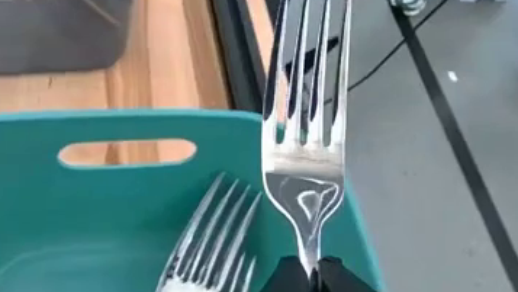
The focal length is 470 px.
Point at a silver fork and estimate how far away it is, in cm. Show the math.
Location: (192, 281)
Endpoints: (168, 263), (221, 287)
Apparent size = sqrt((221 - 168)^2 + (287 - 263)^2) = 58 px
Physical size ≈ 2.4 cm
Depth = focal length * physical size / apparent size = 470 * 2.4 / 58 = 19.4 cm
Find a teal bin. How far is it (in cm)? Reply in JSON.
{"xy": [21, 238], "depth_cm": 18.2}
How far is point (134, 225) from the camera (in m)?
0.199
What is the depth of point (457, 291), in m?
1.238
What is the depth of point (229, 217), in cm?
19.2
